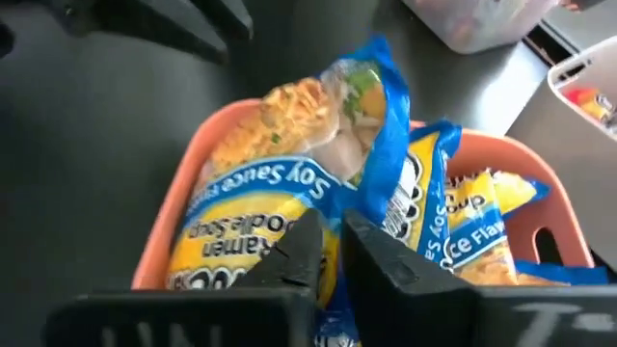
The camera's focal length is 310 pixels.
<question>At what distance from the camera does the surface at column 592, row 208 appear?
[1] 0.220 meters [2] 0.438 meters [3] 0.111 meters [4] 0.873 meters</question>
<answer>1</answer>
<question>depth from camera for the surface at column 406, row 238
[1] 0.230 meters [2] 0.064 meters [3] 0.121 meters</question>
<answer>3</answer>
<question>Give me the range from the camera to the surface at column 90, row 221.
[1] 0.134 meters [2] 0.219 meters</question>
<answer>2</answer>
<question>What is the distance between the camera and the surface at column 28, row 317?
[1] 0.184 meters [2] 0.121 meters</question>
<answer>1</answer>
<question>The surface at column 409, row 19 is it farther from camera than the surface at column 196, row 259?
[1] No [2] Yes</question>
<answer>2</answer>
